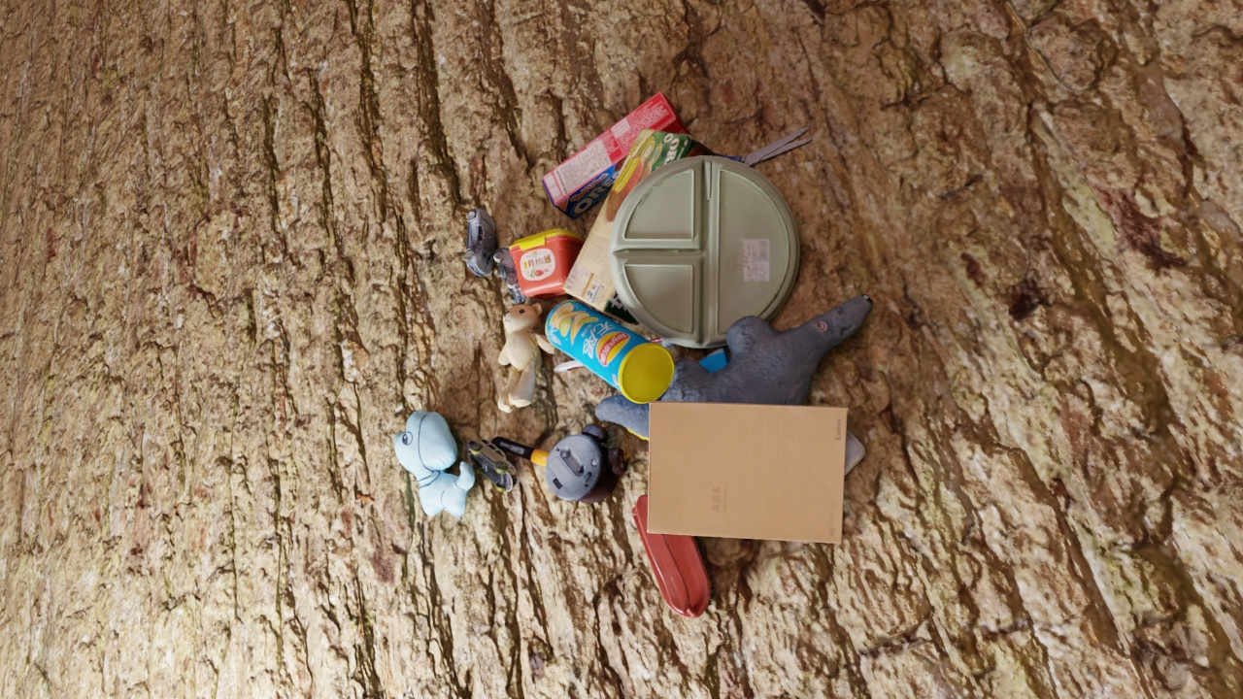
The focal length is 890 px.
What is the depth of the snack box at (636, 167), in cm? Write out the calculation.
Edge pixels: (671, 133), (593, 307)
Real size parallel to the image plane ≈ 24.4 cm
Size in pixels = √((671 − 593)² + (307 − 133)²) = 191 px
Distance = focal length × real size ÷ size in pixels = 890 × 24.4 ÷ 191 = 113.7 cm
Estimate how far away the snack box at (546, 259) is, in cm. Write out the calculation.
Edge pixels: (508, 249), (580, 249)
Real size parallel to the image plane ≈ 9.8 cm
Size in pixels = 580 − 508 = 72 px
Distance = focal length × real size ÷ size in pixels = 890 × 9.8 ÷ 72 = 121.1 cm
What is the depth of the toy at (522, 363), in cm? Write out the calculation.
Edge pixels: (526, 303), (524, 407)
Real size parallel to the image plane ≈ 14.0 cm
Size in pixels = √((526 − 524)² + (407 − 303)²) = 104 px
Distance = focal length × real size ÷ size in pixels = 890 × 14.0 ÷ 104 = 119.8 cm
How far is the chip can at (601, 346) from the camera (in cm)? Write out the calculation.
Edge pixels: (546, 318), (668, 385)
Real size parallel to the image plane ≈ 17.1 cm
Size in pixels = √((668 − 546)² + (385 − 318)²) = 139 px
Distance = focal length × real size ÷ size in pixels = 890 × 17.1 ÷ 139 = 109.5 cm
